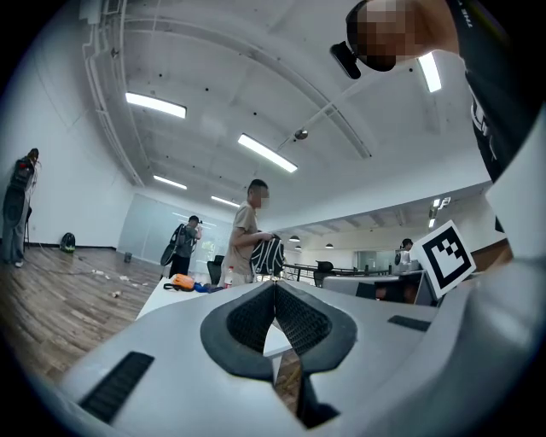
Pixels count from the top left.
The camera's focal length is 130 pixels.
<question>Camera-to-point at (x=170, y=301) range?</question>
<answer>~0.52 m</answer>
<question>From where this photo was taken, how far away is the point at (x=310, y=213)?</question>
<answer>~3.63 m</answer>
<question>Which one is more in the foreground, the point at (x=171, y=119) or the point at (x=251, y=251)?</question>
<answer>The point at (x=251, y=251)</answer>
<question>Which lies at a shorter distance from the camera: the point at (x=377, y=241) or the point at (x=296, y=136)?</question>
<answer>The point at (x=296, y=136)</answer>
